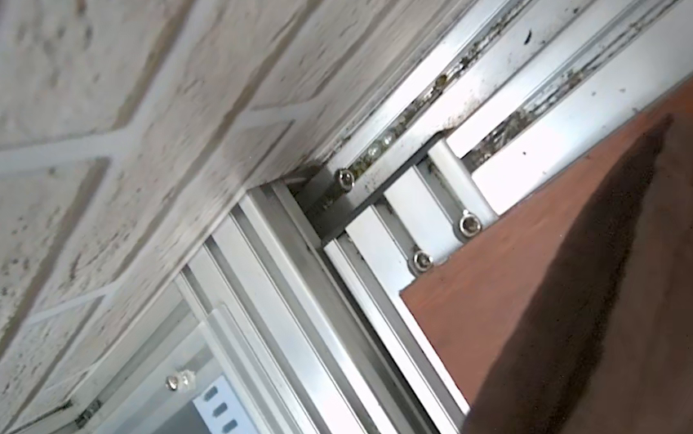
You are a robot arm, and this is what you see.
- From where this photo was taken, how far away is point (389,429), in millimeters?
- ~267 mm
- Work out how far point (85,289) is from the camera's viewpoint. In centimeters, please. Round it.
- ~24 cm
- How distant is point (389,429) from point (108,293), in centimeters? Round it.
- ~15 cm
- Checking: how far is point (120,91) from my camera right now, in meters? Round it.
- ~0.14 m
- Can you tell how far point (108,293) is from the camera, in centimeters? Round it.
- ~27 cm
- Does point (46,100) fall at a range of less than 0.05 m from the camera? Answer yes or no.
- No
